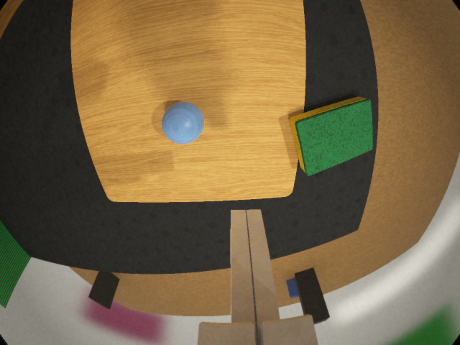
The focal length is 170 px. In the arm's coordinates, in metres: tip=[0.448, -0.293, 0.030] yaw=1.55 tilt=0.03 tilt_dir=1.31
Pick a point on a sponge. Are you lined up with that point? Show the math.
Sponge: pixel (333, 134)
Where the gripper would land: (234, 150)
Gap right in the picture ≈ 0.112 m
Gap up in the picture ≈ 0.034 m
Picture right, in the arm's axes = (cos(yaw), sin(yaw)) = (cos(1.55), sin(1.55)) = (0.021, 1.000)
Picture up, in the arm's axes = (-sin(yaw), cos(yaw)) = (-1.000, 0.021)
Move = gap right * picture right + gap up * picture up = 0.112 * (0.021, 1.000) + 0.034 * (-1.000, 0.021) = (-0.032, 0.113) m
Goal = tip + move = (0.448, -0.293) + (-0.032, 0.113) = (0.416, -0.180) m
Distance to move = sqrt((-0.032)^2 + 0.113^2) = 0.117 m
Lined up (within 0.02 m)? 0.117 >= 0.02, so no
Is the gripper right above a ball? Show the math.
Ball: pixel (182, 123)
Where the gripper would land: (234, 150)
Gap right in the picture ≈ -0.050 m
Gap up in the picture ≈ 0.046 m
Picture right, in the arm's axes = (cos(yaw), sin(yaw)) = (cos(1.55), sin(1.55)) = (0.021, 1.000)
Picture up, in the arm's axes = (-sin(yaw), cos(yaw)) = (-1.000, 0.021)
Move = gap right * picture right + gap up * picture up = -0.050 * (0.021, 1.000) + 0.046 * (-1.000, 0.021) = (-0.047, -0.049) m
Goal = tip + move = (0.448, -0.293) + (-0.047, -0.049) = (0.401, -0.342) m
Distance to move = sqrt((-0.047)^2 + (-0.049)^2) = 0.068 m
Lined up (within 0.02 m)? 0.068 >= 0.02, so no
